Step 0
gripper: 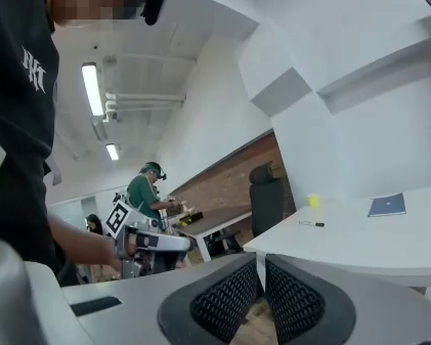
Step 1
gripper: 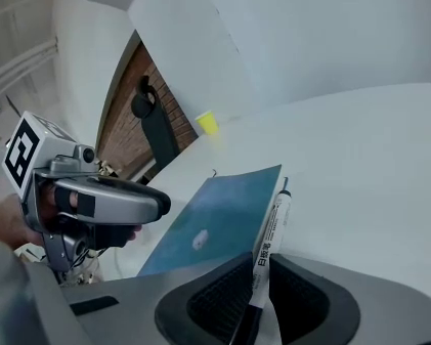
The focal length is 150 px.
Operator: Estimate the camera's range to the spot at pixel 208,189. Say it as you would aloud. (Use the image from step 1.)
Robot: twenty-four centimetres
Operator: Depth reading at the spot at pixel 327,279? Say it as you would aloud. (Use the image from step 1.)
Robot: five centimetres
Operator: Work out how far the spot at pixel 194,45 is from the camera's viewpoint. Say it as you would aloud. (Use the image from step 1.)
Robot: forty-eight centimetres
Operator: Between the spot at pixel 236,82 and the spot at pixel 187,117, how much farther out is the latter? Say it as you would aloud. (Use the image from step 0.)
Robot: one hundred nineteen centimetres
